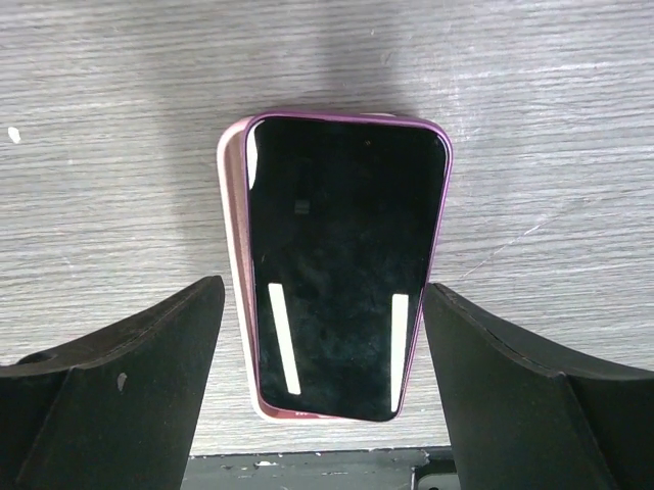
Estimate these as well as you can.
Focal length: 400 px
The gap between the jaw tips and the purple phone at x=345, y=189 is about 39 mm.
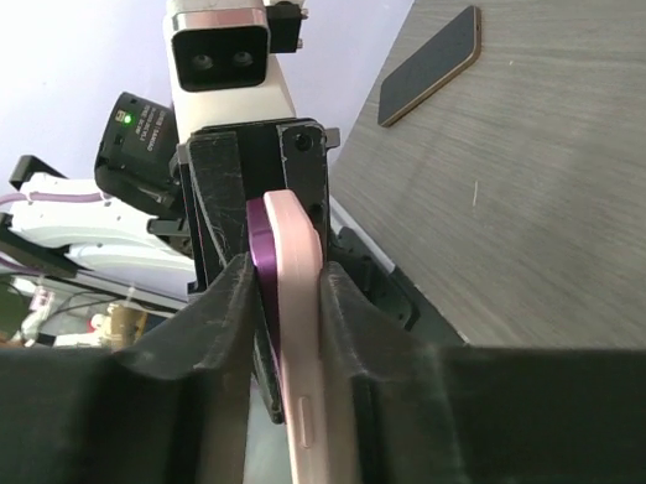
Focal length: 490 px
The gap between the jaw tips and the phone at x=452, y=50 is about 442 mm.
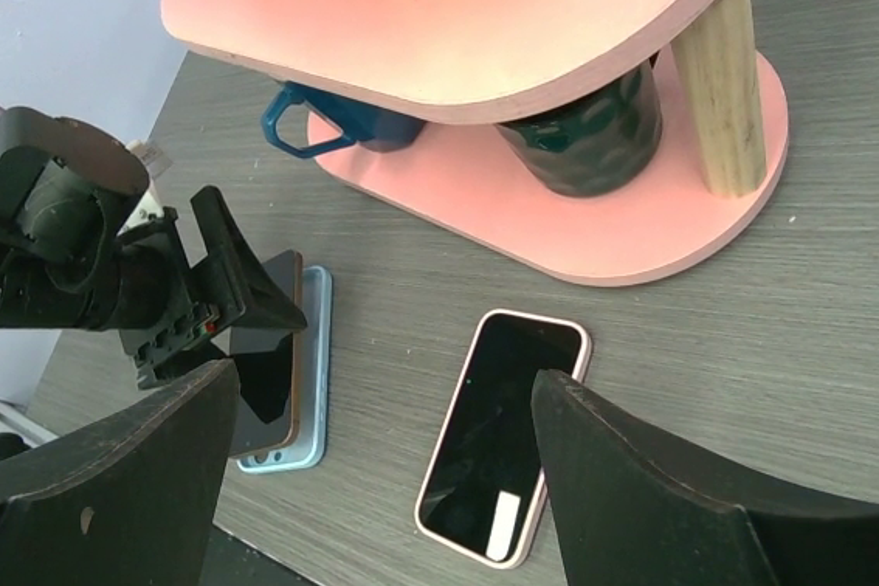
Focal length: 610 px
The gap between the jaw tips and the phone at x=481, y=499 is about 236 mm.
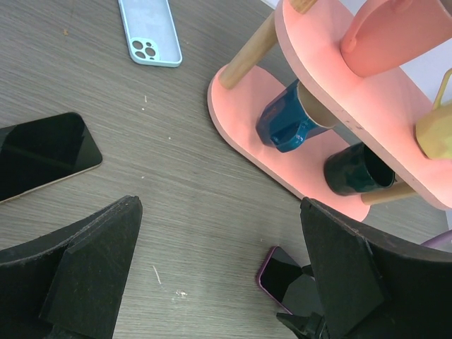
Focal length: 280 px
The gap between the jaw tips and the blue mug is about 253 mm.
